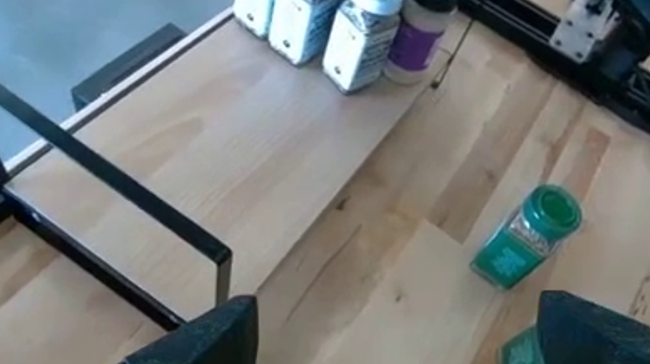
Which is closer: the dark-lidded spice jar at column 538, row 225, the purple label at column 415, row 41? dark-lidded spice jar
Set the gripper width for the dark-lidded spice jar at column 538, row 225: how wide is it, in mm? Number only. 44
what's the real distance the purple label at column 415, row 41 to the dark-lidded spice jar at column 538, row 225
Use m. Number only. 0.207
